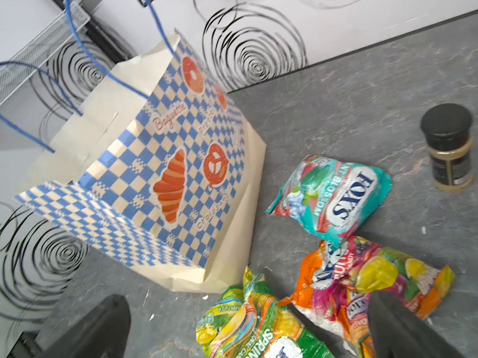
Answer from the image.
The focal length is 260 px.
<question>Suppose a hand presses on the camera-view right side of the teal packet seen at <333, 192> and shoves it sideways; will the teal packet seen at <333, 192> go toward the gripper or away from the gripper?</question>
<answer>Toward the gripper</answer>
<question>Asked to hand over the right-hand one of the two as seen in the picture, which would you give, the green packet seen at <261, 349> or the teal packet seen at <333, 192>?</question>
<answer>The teal packet</answer>
